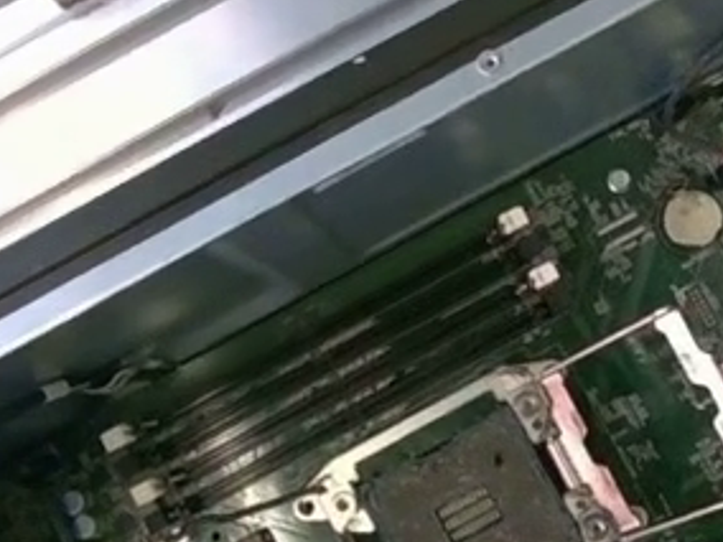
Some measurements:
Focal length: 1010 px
The distance from the camera to pixel (276, 408) is 0.345 m.
Looking through the camera, pixel (148, 454) is about 0.339 m away.
Between pixel (131, 136) and pixel (660, 502), the one lying at greater depth is pixel (131, 136).
The z-distance from the camera to pixel (192, 459) is 0.345 m.
Seen from the camera, pixel (276, 326) lies at a depth of 0.348 m.
Pixel (100, 515) lies at roughly 0.350 m from the camera.
